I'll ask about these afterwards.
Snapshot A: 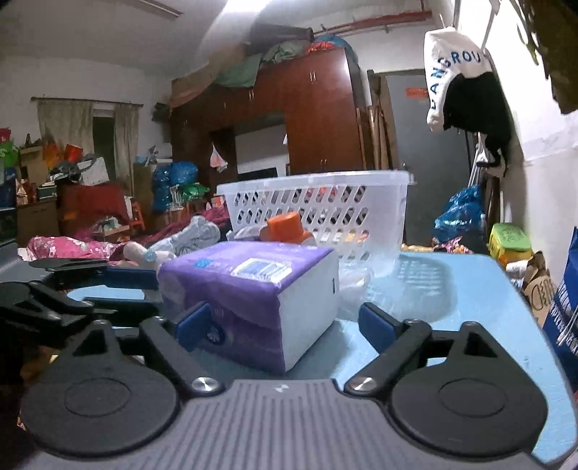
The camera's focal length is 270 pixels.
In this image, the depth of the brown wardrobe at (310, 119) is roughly 2.5 metres.
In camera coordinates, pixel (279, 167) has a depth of 3.4 metres.
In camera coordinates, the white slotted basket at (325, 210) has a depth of 0.3 metres.
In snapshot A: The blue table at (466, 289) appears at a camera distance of 0.3 metres.
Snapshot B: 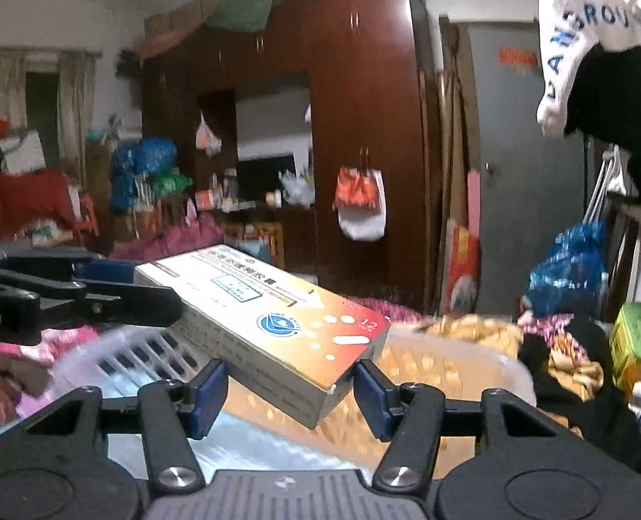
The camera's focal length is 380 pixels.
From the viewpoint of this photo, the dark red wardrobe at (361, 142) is 2.4 metres away.
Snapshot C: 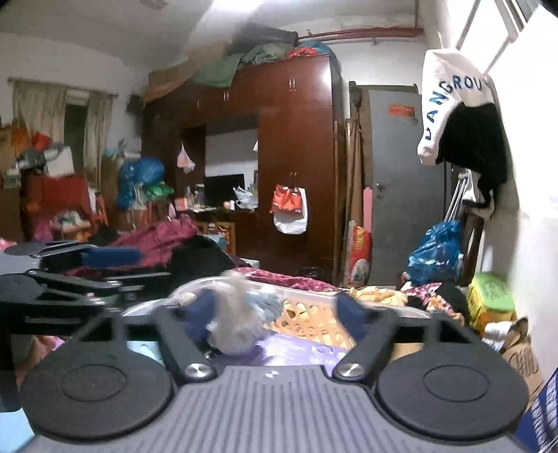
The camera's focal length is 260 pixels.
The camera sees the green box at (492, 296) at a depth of 0.7 metres.
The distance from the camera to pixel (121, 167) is 2.9 metres.
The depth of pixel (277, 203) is 2.5 metres.
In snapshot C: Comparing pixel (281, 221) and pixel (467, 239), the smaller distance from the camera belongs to pixel (467, 239).
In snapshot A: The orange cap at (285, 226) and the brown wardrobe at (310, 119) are 2.6 metres apart.
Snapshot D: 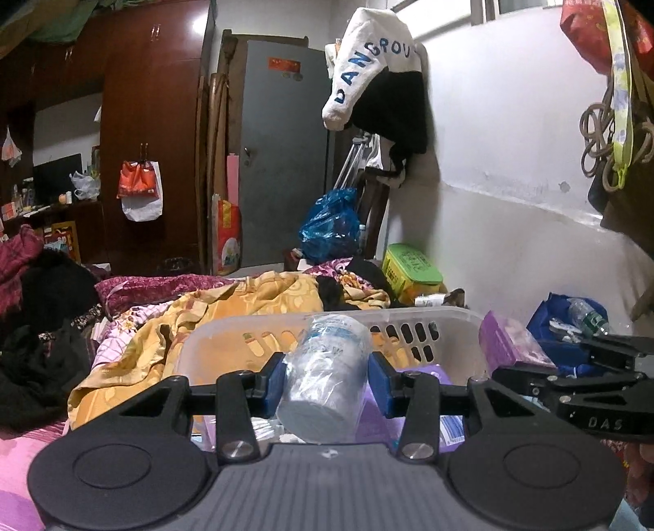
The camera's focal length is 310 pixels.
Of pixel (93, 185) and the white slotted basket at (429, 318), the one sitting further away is pixel (93, 185).
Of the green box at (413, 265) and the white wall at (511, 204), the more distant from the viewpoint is the green box.
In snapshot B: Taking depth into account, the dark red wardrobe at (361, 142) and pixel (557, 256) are 1.5 metres apart.
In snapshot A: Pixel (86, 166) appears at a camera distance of 2.5 metres.
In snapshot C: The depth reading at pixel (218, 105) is 2.6 metres.
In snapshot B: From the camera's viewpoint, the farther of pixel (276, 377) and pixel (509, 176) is pixel (509, 176).
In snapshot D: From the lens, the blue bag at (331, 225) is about 1.5 metres away.
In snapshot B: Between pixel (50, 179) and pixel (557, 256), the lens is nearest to pixel (557, 256).
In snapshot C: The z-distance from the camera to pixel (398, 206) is 2.4 metres.
